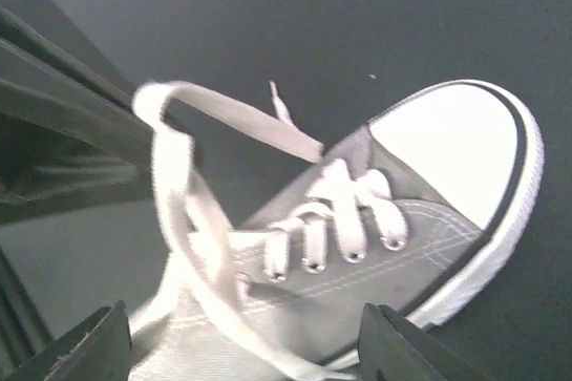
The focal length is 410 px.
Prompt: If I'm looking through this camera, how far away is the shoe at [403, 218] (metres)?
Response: Approx. 0.162 m.

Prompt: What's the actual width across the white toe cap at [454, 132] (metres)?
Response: Approx. 0.053 m.

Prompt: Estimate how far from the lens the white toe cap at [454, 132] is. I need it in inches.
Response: Approx. 6.9 in.

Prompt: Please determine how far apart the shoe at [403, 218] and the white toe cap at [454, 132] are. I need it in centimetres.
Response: Approx. 4.7 cm.

